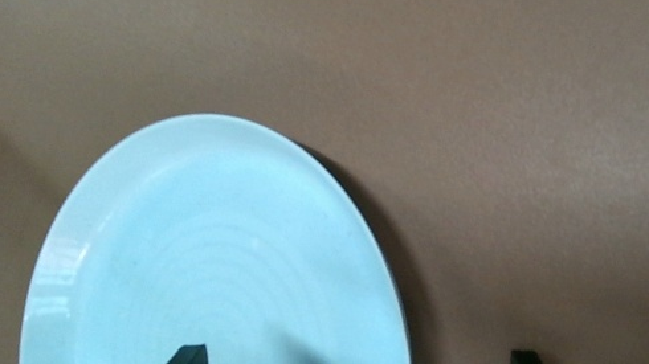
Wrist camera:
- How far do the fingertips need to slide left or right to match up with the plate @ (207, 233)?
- Estimate: 6.4 cm left.
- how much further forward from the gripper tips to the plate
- 4.4 cm along the approach axis.
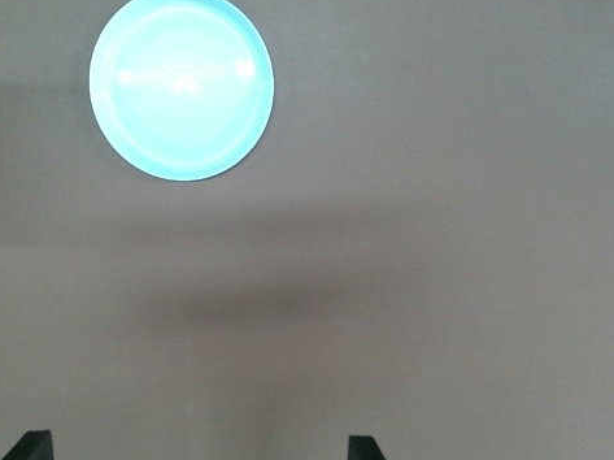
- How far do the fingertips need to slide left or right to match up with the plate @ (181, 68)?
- Estimate: 4.4 cm left.
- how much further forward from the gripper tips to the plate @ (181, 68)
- 37.5 cm along the approach axis.
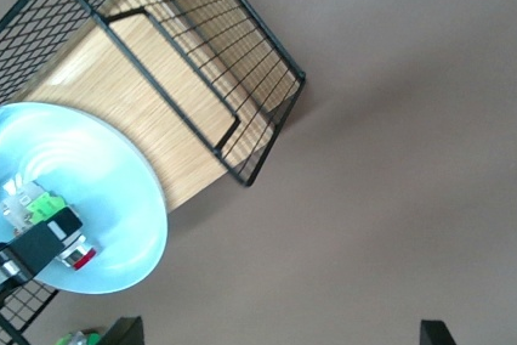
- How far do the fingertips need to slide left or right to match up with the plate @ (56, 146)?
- Estimate: 20.1 cm left.
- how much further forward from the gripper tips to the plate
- 22.8 cm along the approach axis.
